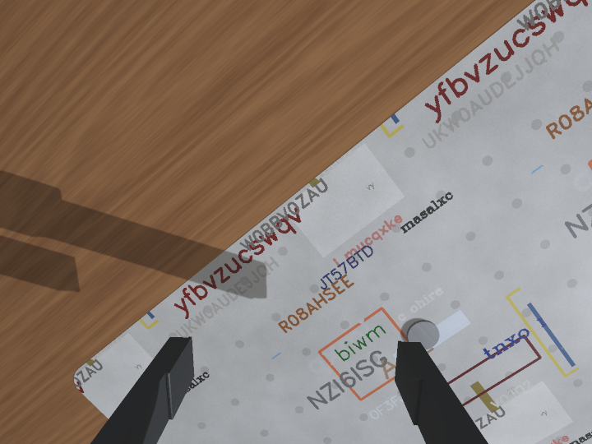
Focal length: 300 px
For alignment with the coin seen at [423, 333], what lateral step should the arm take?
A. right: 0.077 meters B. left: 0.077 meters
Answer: A
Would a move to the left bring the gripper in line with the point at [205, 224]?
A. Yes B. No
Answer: A
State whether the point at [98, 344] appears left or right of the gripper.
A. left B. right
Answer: A
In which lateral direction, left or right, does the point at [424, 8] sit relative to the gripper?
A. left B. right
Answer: B
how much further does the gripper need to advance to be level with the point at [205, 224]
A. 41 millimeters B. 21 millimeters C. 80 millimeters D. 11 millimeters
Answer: A
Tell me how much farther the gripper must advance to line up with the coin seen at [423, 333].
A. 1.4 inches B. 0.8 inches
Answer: A
